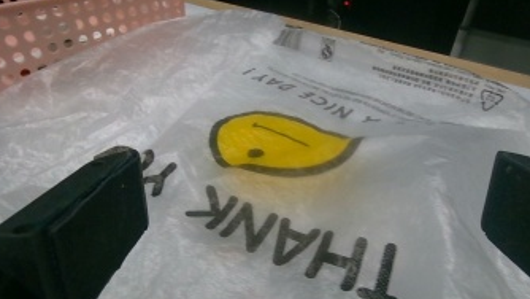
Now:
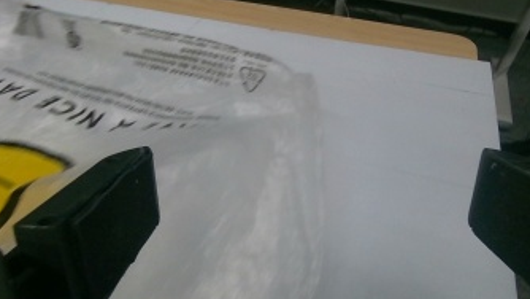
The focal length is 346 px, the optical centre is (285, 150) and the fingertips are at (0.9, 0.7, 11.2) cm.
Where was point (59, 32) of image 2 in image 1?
[316, 47]
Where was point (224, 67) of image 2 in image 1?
[466, 88]
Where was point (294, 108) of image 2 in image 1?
[527, 128]
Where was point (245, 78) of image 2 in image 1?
[484, 99]
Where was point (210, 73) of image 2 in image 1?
[452, 91]
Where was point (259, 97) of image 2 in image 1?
[493, 116]
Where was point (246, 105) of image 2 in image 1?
[481, 120]
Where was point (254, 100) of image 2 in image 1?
[489, 117]
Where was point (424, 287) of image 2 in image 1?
out of view
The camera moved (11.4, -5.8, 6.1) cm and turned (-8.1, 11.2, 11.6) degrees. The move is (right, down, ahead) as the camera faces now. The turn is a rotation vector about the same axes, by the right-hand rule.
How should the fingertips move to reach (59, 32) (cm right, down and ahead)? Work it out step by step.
Same point in image 1: (316, 47)
Lens distortion: small
Corrected for the turn = (316, 47) rotated by (8.1, -11.2, -11.6) degrees = (220, -7)
Shift in x = 220 - 59 = 161 px
Pixels from centre = 220 - 285 = -65 px
Depth = (focal length * move right - pixels from centre * move ahead) / shift = (346 * 11.4 - (-65) * 6.1) / 161 = (3944.4 - (-396.5)) / 161 = 4340.9 / 161 = 27.0 cm
Right of the camera ≈ -17.8 cm
Down from the camera ≈ -9.3 cm
Offset = (right, down, depth) - fingertips = (-17.8, -9.3, 27.0) - (0.9, 0.7, 11.2) = (-18.7, -10.0, 15.8) cm
Between the fingers? no
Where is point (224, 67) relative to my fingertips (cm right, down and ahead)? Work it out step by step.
Same point in image 1: (466, 88)
Lens distortion: small
Corrected for the turn = (466, 88) rotated by (8.1, -11.2, -11.6) degrees = (373, 15)
Shift in x = 373 - 224 = 149 px
Pixels from centre = 373 - 285 = 88 px
Depth = (focal length * move right - pixels from centre * move ahead) / shift = (346 * 11.4 - 88 * 6.1) / 149 = (3944.4 - 536.8) / 149 = 3407.6 / 149 = 22.9 cm
Right of the camera = (x - centre x) * depth / focal length = (224 - 285) * 22.9 / 346 = -4.0 cm
Down from the camera = (y - centre y) * depth / focal length = (67 - 150) * 22.9 / 346 = -5.5 cm
Offset = (right, down, depth) - fingertips = (-4.0, -5.5, 22.9) - (0.9, 0.7, 11.2) = (-4.9, -6.2, 11.7) cm
Between the fingers? no
